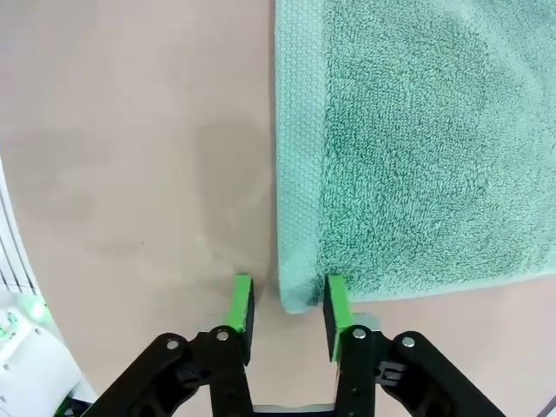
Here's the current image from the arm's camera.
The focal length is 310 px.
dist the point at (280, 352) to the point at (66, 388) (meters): 0.383
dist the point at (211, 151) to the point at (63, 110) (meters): 0.073
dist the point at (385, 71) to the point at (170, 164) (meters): 0.097
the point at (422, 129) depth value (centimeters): 12.3
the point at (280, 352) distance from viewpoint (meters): 0.172
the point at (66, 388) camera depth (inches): 12.8
